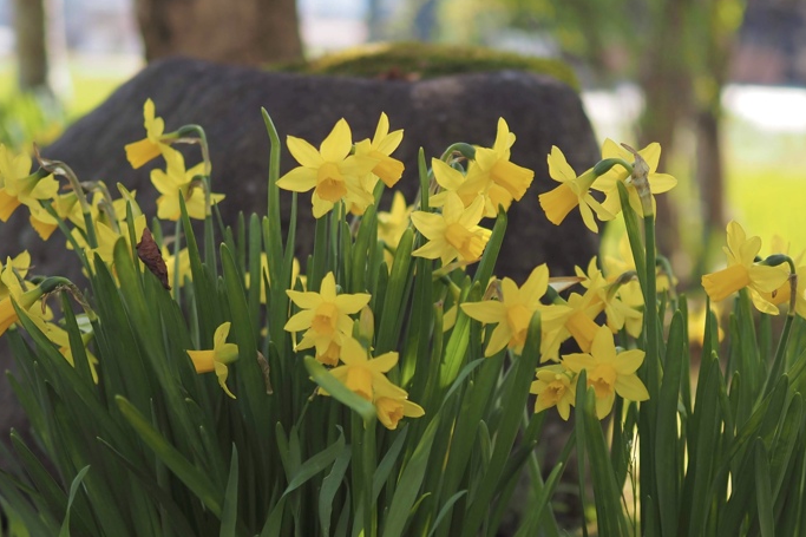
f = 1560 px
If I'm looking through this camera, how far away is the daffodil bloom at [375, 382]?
0.885 m

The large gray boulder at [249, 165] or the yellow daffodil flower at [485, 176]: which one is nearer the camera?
the yellow daffodil flower

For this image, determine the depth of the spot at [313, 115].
1.360 m

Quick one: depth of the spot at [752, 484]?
0.958 m

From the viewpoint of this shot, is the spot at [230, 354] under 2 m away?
yep

